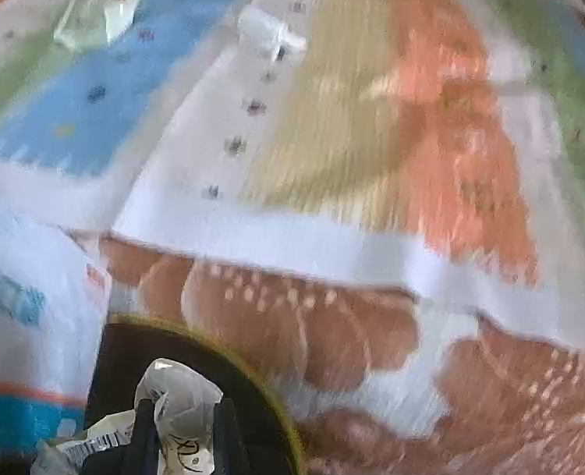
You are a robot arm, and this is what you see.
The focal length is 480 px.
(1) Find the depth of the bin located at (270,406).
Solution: 28.3 cm
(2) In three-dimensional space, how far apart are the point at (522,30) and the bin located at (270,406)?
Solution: 68.3 cm
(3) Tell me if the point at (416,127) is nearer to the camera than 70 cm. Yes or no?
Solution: yes
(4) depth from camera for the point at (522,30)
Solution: 64.4 cm
